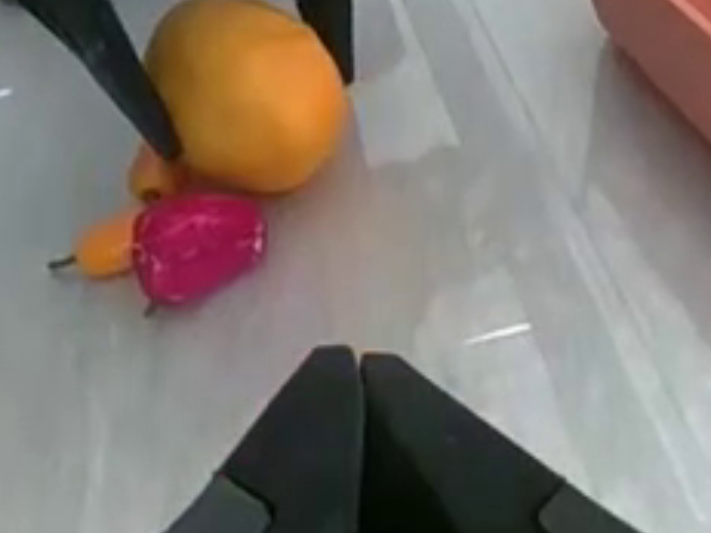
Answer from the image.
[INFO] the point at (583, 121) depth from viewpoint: 31.0 centimeters.
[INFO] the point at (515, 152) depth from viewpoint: 30.7 centimeters.
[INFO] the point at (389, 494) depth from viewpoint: 8.6 centimeters.
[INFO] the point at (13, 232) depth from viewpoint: 32.7 centimeters.
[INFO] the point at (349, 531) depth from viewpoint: 6.8 centimeters.
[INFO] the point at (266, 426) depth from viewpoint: 8.5 centimeters.
